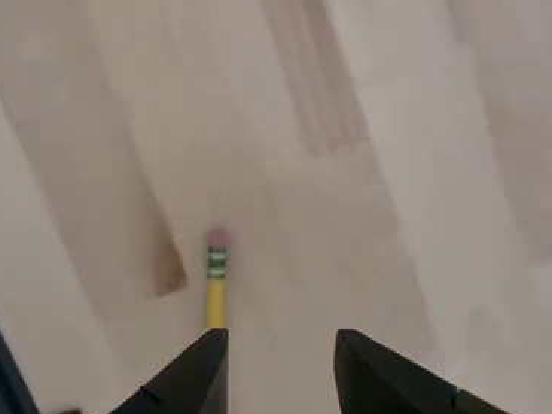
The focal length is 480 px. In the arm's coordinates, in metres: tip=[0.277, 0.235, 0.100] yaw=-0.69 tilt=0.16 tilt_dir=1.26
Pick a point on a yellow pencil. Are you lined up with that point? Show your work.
Yellow pencil: at (214, 286)
Where the gripper would land: (271, 257)
Error right in the picture: about -0.025 m
Error up in the picture: about -0.013 m
Picture right, in the arm's axes = (cos(yaw), sin(yaw)) = (cos(-0.69), sin(-0.69)) = (0.771, -0.637)
Picture up, in the arm's axes = (-sin(yaw), cos(yaw)) = (0.637, 0.771)
Move = error right * picture right + error up * picture up = -0.025 * (0.771, -0.637) + (-0.013) * (0.637, 0.771) = (-0.028, 0.006) m
Goal = tip + move = (0.277, 0.235) + (-0.028, 0.006) = (0.249, 0.241) m
Length of the move = sqrt((-0.028)^2 + 0.006^2) = 0.029 m
Lined up (within 0.02 m)? 0.029 >= 0.02, so no
